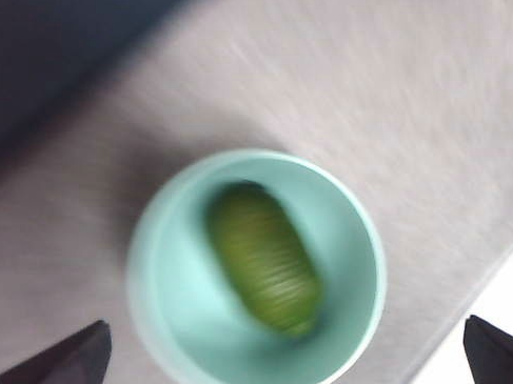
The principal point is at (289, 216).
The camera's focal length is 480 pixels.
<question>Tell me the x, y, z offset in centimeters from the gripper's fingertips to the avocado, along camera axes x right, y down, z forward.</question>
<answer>-1.4, -0.7, 11.6</answer>
